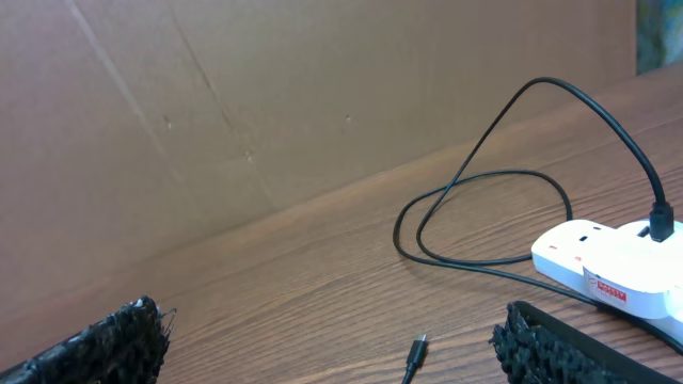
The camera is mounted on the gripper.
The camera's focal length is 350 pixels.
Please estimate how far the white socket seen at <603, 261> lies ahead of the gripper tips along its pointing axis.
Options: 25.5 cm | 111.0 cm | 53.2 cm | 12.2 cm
12.2 cm

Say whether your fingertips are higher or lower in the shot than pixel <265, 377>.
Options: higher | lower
higher

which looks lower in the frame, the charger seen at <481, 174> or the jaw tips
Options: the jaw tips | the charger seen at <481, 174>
the jaw tips

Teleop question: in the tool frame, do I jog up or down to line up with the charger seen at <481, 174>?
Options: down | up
down

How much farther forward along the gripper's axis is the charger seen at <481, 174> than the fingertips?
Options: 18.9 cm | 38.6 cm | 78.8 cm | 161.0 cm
38.6 cm

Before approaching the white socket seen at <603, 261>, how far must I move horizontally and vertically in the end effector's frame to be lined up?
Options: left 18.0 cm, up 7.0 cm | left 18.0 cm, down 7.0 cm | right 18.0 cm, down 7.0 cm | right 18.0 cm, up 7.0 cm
right 18.0 cm, down 7.0 cm

